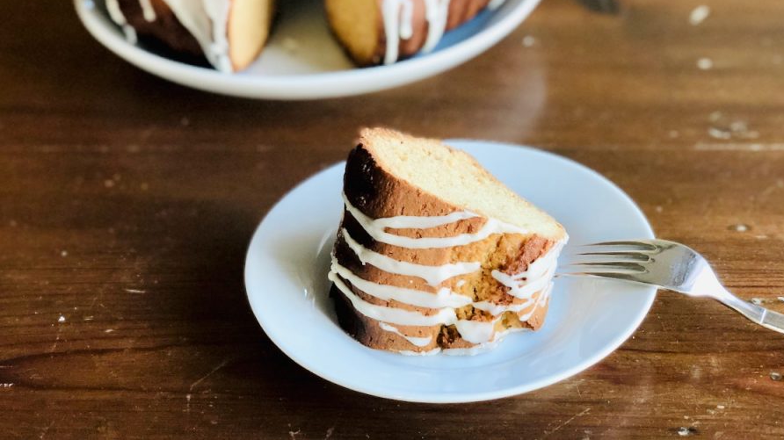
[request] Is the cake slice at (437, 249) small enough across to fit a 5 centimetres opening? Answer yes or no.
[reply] no
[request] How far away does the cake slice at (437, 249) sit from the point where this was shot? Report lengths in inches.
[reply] 23.2 inches
